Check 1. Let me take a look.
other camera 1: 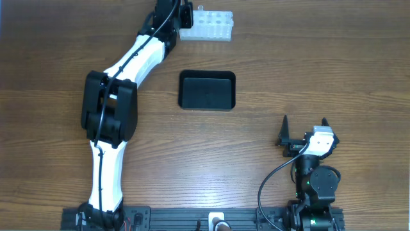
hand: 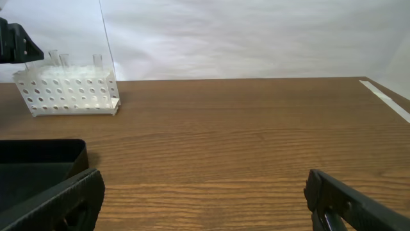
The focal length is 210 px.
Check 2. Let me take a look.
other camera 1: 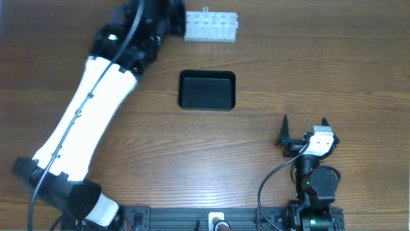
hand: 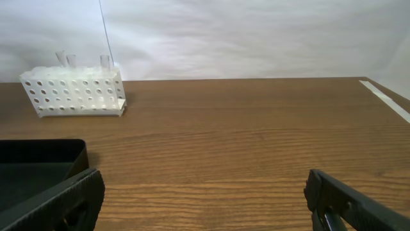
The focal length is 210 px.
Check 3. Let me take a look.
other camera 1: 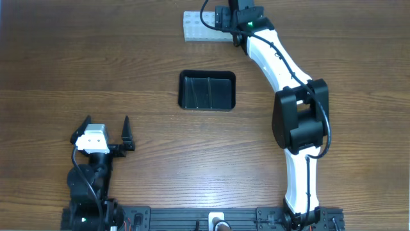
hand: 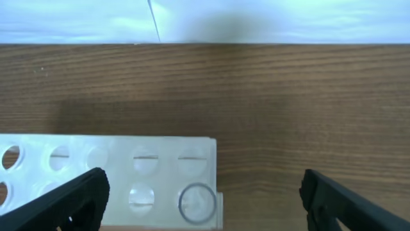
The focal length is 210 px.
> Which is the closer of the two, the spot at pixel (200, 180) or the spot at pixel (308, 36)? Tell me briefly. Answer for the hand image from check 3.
The spot at pixel (200, 180), it seems.
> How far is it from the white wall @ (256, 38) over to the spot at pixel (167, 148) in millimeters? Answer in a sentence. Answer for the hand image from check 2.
I'd say 399 millimeters.
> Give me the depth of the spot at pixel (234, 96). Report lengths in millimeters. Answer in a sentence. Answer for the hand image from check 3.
The spot at pixel (234, 96) sits about 248 millimeters away.
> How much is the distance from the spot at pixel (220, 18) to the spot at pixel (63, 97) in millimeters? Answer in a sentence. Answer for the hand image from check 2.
The distance is about 412 millimeters.
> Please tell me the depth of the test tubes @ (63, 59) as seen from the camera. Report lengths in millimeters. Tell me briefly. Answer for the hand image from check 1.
About 572 millimeters from the camera.
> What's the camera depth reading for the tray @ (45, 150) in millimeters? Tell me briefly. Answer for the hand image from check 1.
Estimated at 324 millimeters.
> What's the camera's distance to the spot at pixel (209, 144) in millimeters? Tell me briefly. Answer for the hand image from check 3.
About 138 millimeters.
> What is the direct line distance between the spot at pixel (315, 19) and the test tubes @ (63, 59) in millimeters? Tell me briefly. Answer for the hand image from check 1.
~691 millimeters
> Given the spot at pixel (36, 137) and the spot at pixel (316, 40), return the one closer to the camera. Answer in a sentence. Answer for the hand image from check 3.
The closer one is the spot at pixel (36, 137).
